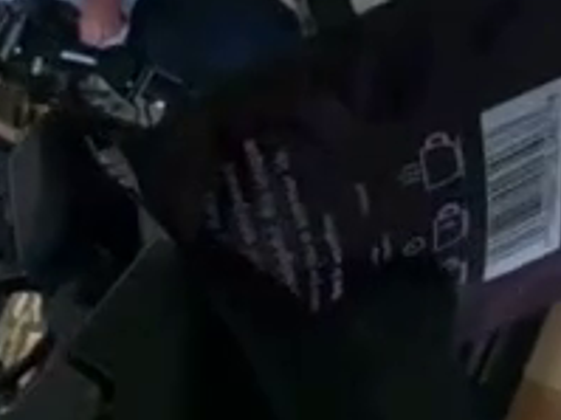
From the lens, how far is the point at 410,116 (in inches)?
4.52

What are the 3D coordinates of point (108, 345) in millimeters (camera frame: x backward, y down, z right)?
(-77, 11, -15)

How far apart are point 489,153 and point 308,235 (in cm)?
2.6

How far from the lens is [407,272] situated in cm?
12.6

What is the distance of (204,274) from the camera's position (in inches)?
3.80

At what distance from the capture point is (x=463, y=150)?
0.12 m

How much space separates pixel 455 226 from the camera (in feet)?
0.41

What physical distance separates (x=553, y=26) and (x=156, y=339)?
0.07m

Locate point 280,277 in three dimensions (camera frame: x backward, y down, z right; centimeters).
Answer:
(-11.8, 0.8, -0.1)

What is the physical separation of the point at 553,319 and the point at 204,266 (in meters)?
0.52

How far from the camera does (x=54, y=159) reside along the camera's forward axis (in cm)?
23.1

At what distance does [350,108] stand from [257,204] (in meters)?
0.02

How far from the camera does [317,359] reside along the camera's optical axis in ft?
0.26

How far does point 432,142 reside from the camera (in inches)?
4.64

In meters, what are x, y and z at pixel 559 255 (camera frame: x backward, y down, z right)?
(-0.137, 0.006, 0.038)

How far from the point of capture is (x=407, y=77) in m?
0.11
